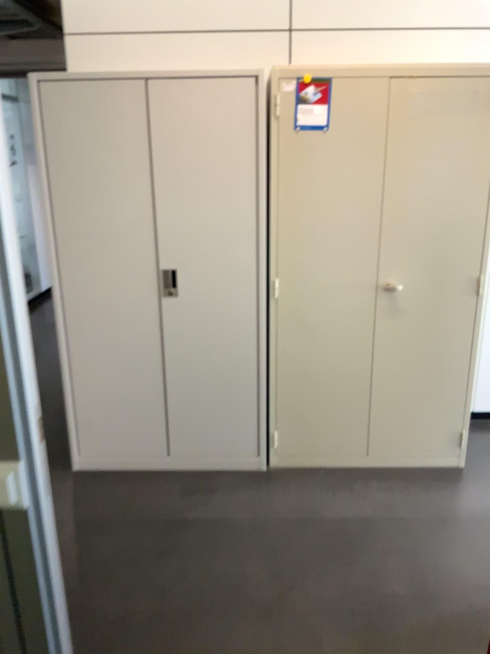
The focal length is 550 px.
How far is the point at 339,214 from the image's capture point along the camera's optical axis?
8.19ft

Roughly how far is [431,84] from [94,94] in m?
1.43

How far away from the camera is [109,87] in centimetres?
233

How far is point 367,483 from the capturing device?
2705 mm

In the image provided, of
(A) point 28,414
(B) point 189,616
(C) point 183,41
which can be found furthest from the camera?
(C) point 183,41

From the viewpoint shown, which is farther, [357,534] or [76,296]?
[76,296]

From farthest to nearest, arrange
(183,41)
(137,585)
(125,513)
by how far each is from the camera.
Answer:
(183,41) → (125,513) → (137,585)

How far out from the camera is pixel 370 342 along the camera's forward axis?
2676 mm

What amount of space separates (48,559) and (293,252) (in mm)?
1811

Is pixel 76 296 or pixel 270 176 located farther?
pixel 76 296

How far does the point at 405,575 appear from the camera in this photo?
210 cm

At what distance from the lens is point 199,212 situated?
8.13 feet

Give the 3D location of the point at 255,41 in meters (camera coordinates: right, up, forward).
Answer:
(0.06, 1.40, 2.76)

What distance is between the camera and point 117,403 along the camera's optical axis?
278 cm

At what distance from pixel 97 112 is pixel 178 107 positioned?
354mm

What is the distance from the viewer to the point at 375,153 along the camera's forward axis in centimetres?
241

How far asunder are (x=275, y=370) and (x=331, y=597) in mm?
1066

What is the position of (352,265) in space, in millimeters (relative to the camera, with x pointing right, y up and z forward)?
(505, 252, 2566)

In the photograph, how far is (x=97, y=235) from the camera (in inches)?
99.6

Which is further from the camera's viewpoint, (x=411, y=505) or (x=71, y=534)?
(x=411, y=505)

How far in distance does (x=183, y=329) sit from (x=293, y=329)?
0.53 m

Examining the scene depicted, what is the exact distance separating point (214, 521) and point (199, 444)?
1.60ft

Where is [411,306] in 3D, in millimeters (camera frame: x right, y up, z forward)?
(795, 63, 2621)
